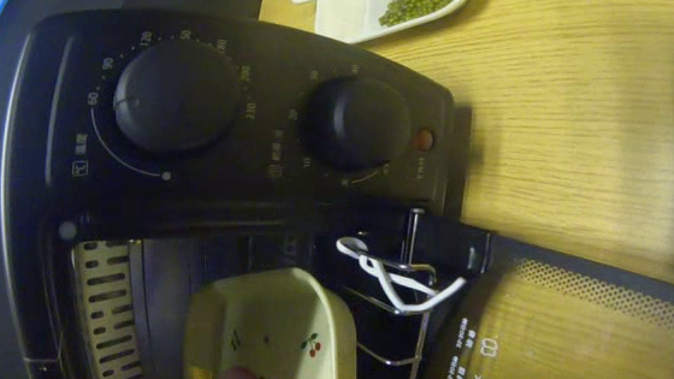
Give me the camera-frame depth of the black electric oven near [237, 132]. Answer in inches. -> About 4.6 in.
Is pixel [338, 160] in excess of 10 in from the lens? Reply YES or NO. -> NO
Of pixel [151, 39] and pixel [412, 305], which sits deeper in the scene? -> The farther one is pixel [412, 305].
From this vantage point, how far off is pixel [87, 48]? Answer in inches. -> It's roughly 3.5 in from the lens.
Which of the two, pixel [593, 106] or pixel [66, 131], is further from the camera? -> pixel [593, 106]
